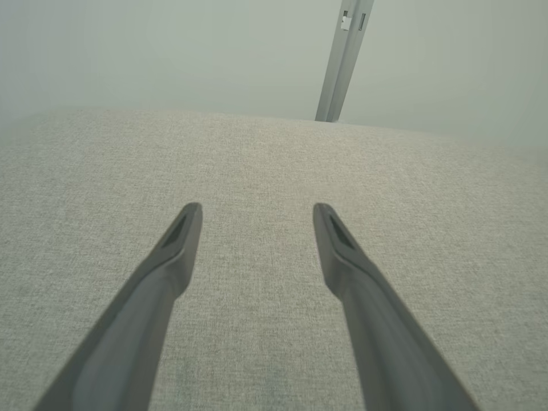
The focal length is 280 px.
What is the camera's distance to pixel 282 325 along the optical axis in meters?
0.18

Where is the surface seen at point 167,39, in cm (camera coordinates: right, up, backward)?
(-22.1, 34.7, -55.2)

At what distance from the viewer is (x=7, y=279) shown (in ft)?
0.54

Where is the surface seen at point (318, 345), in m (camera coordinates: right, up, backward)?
(0.027, -0.084, -0.172)

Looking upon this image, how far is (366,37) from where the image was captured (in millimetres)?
604

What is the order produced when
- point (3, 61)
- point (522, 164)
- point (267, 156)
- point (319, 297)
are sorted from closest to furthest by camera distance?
point (319, 297)
point (267, 156)
point (522, 164)
point (3, 61)

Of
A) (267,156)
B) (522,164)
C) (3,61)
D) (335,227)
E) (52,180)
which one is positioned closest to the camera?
(335,227)

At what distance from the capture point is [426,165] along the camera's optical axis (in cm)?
34.5

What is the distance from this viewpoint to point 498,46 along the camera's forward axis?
641mm

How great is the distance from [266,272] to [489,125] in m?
0.86

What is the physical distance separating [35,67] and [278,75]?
1.805ft

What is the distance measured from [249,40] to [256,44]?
1.7 cm

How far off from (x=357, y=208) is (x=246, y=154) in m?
0.13

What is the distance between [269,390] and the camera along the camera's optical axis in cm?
15.2

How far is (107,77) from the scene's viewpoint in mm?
588

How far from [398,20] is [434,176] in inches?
17.59

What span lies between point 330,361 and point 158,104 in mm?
659

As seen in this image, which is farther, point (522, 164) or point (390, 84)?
point (390, 84)

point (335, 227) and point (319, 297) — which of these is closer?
point (335, 227)

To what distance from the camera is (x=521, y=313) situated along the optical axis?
8.16 inches

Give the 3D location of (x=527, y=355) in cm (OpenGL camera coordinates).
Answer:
(16.3, -9.6, -18.5)

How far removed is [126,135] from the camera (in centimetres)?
31.6

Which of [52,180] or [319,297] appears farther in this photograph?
[52,180]
